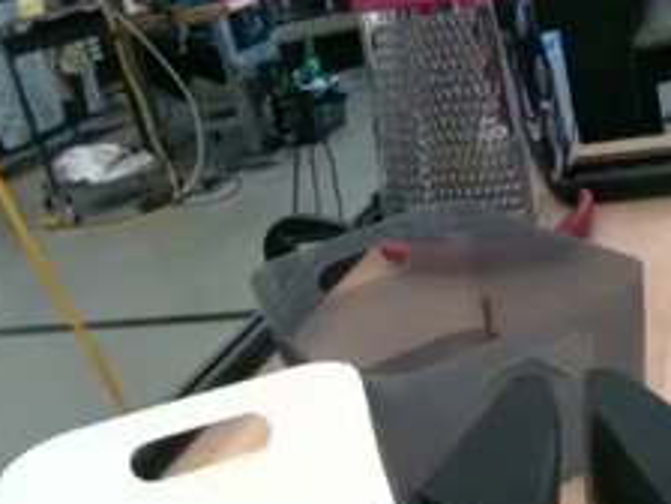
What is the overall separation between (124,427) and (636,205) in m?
0.460

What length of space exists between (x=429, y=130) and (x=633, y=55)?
18.63 inches

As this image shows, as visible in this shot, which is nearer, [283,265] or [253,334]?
[283,265]

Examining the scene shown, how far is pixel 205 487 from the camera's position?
0.376m

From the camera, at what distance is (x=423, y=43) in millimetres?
643

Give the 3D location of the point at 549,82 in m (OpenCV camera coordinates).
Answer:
(0.160, -0.126, 0.708)

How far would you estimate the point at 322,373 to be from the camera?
0.387 m

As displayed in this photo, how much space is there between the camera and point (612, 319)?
40.2 cm

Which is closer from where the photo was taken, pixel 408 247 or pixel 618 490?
pixel 618 490

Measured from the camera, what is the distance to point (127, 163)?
4750 millimetres

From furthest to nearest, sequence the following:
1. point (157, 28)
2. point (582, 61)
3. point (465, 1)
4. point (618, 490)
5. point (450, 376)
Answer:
point (157, 28), point (582, 61), point (465, 1), point (450, 376), point (618, 490)

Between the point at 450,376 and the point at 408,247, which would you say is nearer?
the point at 450,376

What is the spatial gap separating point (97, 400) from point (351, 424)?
2431mm

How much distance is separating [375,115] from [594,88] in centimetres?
48.8

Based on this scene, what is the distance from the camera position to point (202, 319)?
10.053 feet

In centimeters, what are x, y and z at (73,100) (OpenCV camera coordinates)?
(-123.5, -72.7, 484.3)

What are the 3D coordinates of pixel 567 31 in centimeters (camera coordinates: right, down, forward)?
(26.4, -25.0, 107.3)

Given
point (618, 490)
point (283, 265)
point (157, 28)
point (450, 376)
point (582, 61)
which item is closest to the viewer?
point (618, 490)

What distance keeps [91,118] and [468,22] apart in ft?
15.135

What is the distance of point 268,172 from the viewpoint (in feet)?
15.020

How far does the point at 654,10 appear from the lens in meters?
1.060

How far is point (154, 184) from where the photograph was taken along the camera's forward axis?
15.462ft

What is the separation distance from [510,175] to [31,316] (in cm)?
300.1
